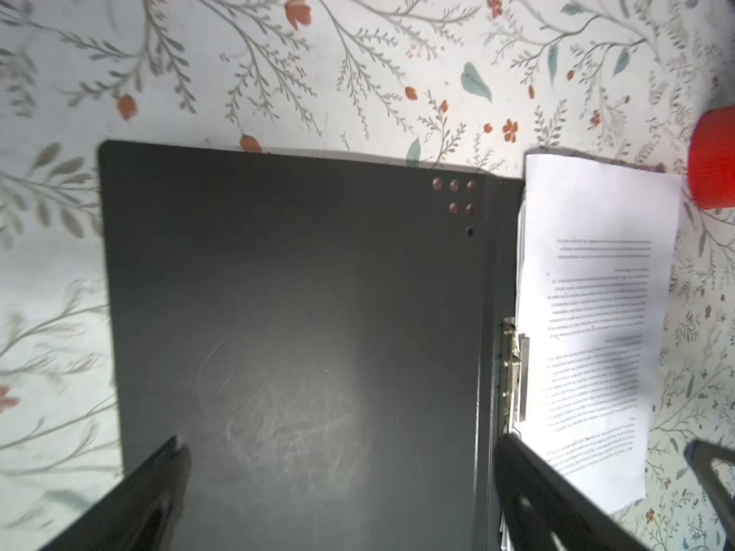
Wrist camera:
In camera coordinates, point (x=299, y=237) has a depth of 17 cm.
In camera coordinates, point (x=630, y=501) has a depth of 39 cm.
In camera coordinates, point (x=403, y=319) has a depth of 21 cm.
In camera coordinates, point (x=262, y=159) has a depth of 16 cm.
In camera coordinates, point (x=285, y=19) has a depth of 17 cm.
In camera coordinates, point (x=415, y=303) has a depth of 22 cm.
